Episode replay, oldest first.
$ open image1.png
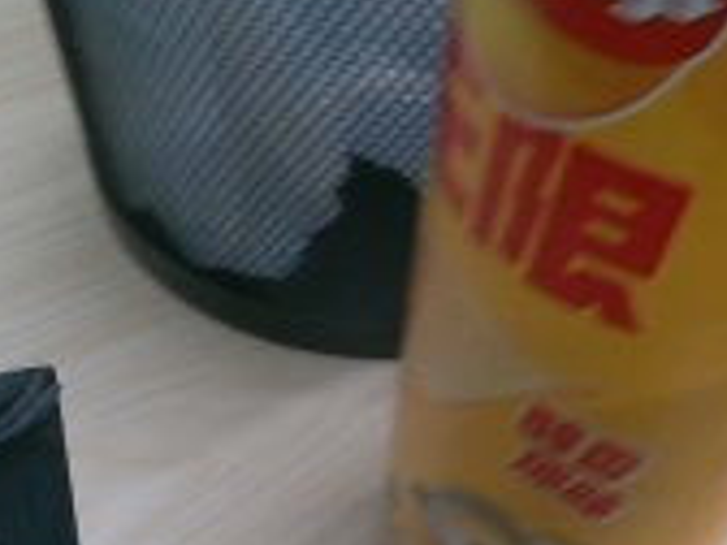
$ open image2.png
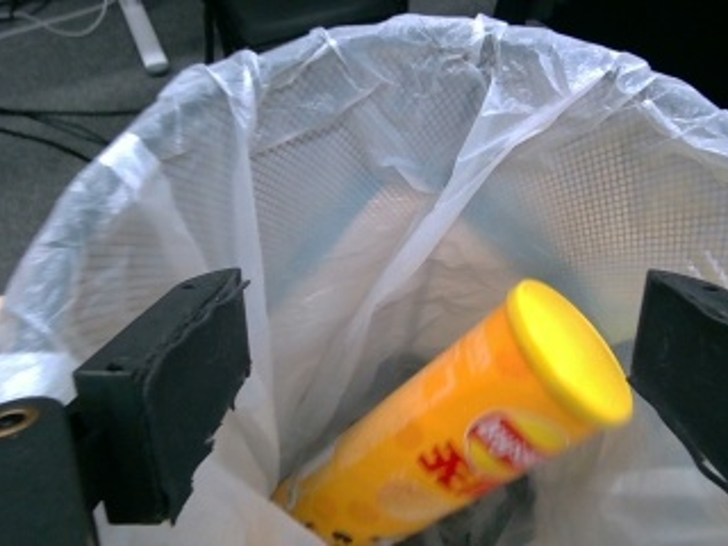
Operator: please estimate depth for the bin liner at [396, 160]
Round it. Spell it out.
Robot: Twenty-two centimetres.
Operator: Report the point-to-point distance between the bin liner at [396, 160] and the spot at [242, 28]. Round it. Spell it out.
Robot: Ninety-seven centimetres.
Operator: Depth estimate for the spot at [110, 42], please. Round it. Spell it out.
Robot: One hundred seventy centimetres.
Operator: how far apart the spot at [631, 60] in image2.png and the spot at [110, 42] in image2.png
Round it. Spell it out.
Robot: One hundred ninety-two centimetres.
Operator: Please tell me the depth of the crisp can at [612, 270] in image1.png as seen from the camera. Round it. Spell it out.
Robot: Eleven centimetres.
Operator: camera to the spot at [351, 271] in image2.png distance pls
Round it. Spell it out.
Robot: Twenty-five centimetres.
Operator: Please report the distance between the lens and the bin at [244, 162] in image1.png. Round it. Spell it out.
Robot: Twenty-three centimetres.
